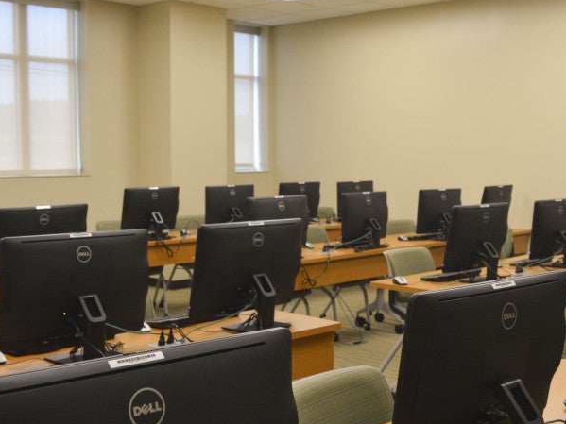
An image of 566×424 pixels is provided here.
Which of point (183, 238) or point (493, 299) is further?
point (183, 238)

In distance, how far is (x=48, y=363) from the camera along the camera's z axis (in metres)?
2.78

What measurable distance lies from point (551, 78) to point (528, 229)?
62.5 inches

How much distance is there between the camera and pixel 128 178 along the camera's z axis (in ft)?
31.5

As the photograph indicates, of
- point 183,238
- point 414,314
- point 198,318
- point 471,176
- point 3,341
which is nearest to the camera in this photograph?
point 414,314

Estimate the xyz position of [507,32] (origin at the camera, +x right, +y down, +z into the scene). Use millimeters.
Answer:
(2411, -1926, 8360)

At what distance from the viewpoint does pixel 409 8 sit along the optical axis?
30.3ft

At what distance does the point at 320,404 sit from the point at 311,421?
0.06 meters

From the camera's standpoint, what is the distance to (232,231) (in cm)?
300

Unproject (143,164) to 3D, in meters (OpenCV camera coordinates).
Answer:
(-1.67, -0.56, 9.59)

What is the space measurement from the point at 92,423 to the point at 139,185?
8.82m

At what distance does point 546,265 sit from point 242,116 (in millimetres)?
6386

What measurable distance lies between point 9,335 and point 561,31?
6.90m

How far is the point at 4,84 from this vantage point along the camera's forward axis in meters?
8.68

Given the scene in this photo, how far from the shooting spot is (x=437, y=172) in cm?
905

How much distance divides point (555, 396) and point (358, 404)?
64cm

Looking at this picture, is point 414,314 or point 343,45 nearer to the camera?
point 414,314

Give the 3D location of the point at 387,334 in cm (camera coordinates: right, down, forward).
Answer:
(86, 101, 644)

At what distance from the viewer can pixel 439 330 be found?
1505 millimetres

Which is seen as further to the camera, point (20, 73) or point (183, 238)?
point (20, 73)

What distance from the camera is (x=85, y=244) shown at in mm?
2628

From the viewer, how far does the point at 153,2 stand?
912 centimetres

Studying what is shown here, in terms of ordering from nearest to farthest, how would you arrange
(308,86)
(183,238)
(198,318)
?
1. (198,318)
2. (183,238)
3. (308,86)
